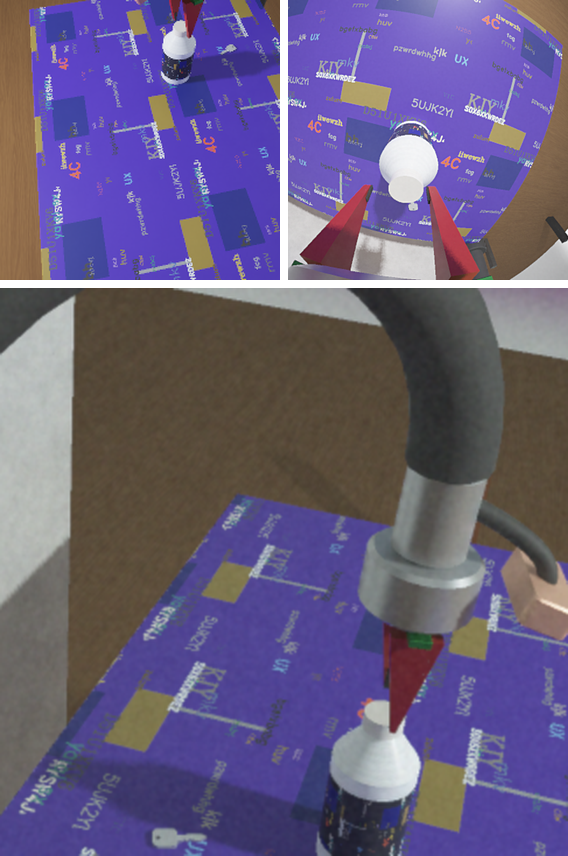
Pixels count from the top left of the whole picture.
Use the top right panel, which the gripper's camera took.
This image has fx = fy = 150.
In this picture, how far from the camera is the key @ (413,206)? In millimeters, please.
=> 293 mm
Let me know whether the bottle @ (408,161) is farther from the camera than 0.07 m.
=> Yep
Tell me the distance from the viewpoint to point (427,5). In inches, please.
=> 6.9 in
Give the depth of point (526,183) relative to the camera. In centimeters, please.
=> 134.4 cm
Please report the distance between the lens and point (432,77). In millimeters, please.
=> 218 mm
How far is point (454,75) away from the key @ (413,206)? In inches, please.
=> 10.4 in
